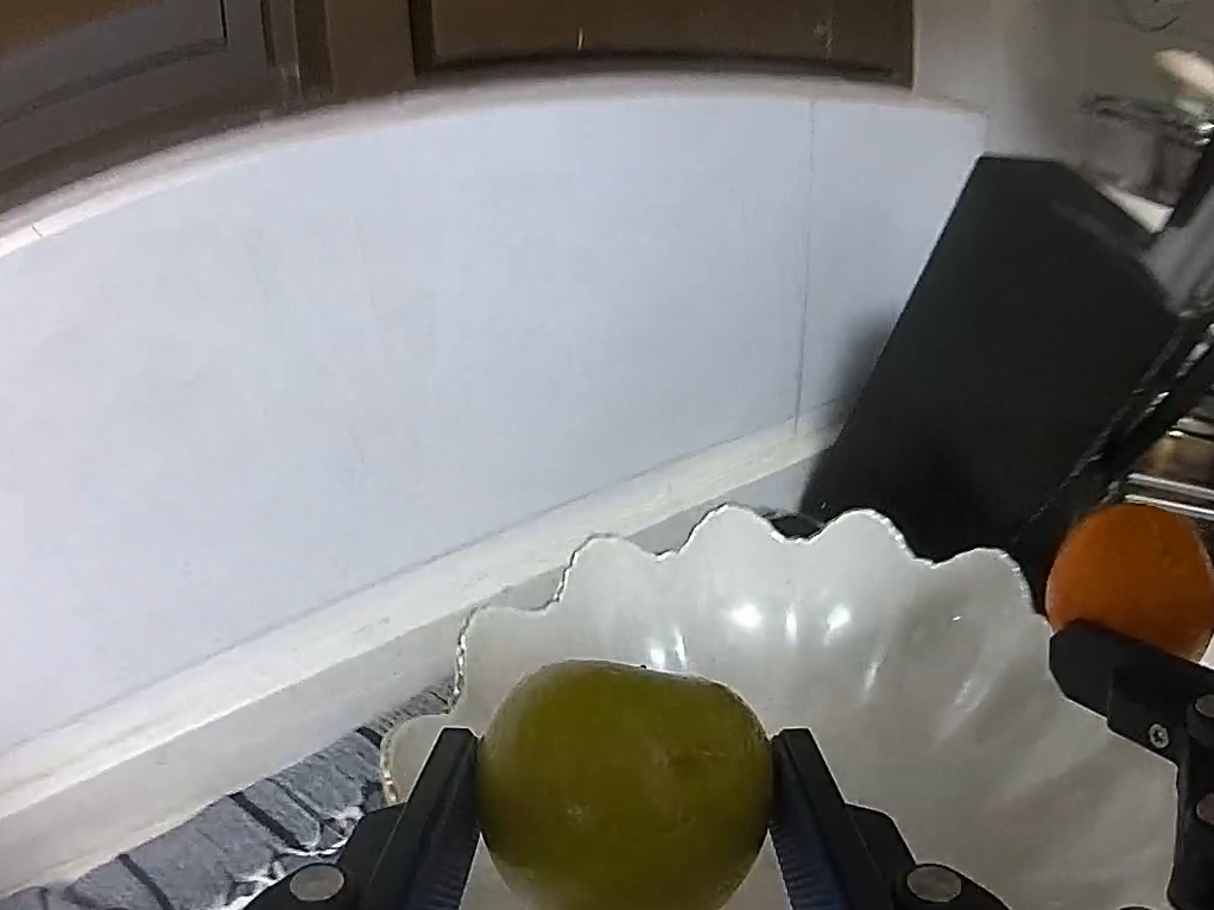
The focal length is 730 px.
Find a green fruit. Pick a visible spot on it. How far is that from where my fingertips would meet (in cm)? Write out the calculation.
Where the fingertips would meet: pixel (622, 750), depth ≈ 13.1 cm
Green fruit: pixel (621, 783), depth ≈ 9.2 cm
Forward = object depth - fingertip depth = 9.2 - 13.1 = -3.9 cm
Right of the fingertips ≈ 0.0 cm
Down from the fingertips ≈ -0.6 cm
Straight-line distance = sqrt(forward^2 + right^2 + down^2) = sqrt((-3.9)^2 + 0.0^2 + (-0.6)^2) = 3.9 cm
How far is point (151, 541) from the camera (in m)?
0.233
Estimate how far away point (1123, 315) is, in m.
0.208
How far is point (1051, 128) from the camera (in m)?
0.395
